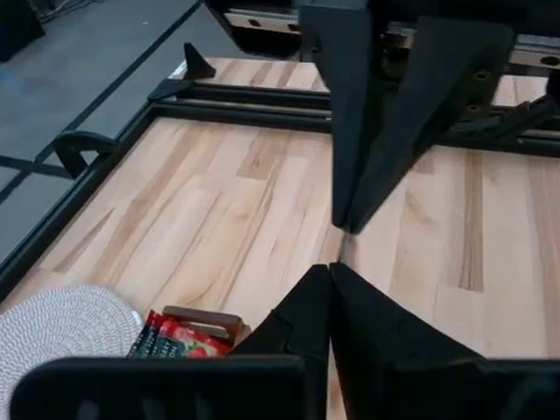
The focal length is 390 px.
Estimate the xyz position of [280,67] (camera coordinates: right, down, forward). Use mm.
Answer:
(1, -249, 688)

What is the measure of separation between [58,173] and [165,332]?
190.8 cm

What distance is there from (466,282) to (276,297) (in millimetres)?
190

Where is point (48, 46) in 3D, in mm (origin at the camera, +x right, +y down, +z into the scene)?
(-1720, -1221, 2970)

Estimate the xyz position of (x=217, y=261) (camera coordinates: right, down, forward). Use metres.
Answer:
(-0.069, 0.057, 0.435)

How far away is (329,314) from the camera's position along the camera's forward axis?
0.260ft

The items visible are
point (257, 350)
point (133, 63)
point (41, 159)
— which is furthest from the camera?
point (133, 63)

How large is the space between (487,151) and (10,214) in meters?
1.957

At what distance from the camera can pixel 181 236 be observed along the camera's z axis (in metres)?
0.466

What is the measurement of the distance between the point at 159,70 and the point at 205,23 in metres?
0.657

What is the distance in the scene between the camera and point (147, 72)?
2.511 metres

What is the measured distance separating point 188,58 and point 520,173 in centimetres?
54.0

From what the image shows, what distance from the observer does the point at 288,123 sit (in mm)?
574

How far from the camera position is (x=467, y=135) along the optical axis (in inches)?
19.46

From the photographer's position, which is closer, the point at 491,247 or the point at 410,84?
the point at 410,84

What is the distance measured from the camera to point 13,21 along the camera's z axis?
2.845 meters

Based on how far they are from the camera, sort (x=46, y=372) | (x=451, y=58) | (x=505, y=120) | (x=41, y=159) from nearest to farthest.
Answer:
1. (x=46, y=372)
2. (x=451, y=58)
3. (x=505, y=120)
4. (x=41, y=159)

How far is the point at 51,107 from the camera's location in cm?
236.9

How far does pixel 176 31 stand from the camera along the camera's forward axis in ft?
9.407

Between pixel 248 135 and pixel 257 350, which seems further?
pixel 248 135

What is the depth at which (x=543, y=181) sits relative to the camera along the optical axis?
0.448 metres

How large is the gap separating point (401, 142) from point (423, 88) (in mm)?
19

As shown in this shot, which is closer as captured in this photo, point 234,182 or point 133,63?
point 234,182
